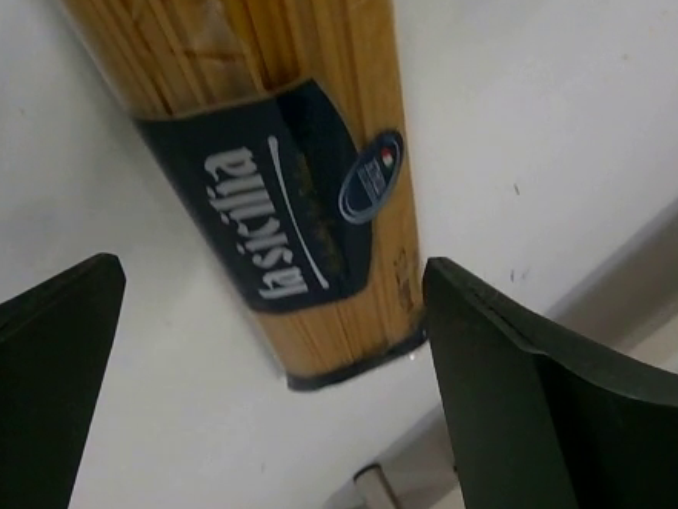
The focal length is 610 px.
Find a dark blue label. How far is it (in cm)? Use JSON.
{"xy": [374, 176], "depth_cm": 18.1}
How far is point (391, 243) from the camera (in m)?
0.211
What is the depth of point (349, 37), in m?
0.143
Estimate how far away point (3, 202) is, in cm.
17.2
